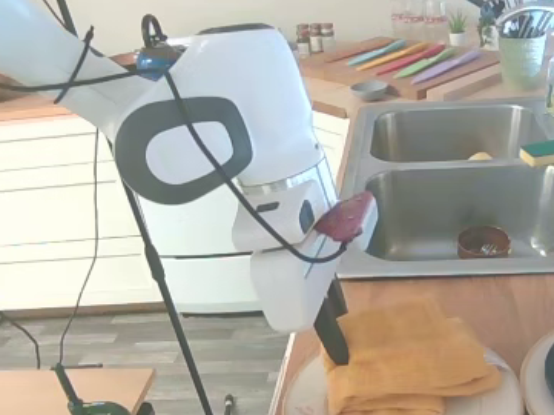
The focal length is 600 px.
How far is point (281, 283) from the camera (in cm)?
51.6
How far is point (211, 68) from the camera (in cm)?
48.7
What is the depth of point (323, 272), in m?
0.585
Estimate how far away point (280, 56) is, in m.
0.500
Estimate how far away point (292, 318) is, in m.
0.527
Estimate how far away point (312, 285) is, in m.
0.554
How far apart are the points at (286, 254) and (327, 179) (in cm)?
9.0
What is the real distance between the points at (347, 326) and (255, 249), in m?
0.179
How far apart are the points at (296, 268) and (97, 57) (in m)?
0.272
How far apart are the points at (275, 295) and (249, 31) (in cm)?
21.8
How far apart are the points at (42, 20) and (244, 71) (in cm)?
18.9
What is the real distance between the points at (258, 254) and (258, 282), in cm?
2.4
